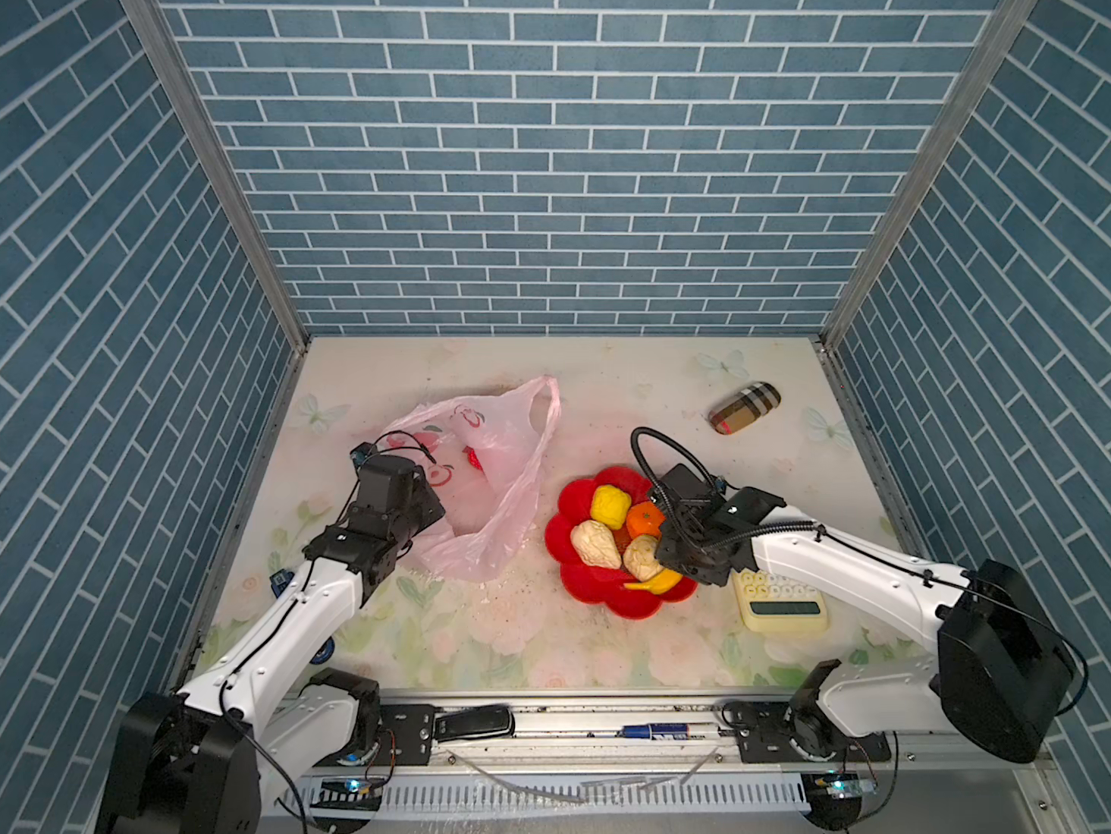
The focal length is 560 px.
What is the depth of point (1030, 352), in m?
0.763
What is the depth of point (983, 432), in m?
0.844
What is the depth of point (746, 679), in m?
0.801
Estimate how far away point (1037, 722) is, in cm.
42.5
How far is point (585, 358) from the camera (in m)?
1.224
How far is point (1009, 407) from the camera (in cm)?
79.9
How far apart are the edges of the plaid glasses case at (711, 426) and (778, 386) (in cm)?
17.1
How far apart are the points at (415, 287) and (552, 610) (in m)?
0.692
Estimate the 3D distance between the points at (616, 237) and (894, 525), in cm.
71.5
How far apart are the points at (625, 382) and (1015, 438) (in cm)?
62.8
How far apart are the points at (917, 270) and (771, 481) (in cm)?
45.7
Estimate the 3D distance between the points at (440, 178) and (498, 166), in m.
0.106
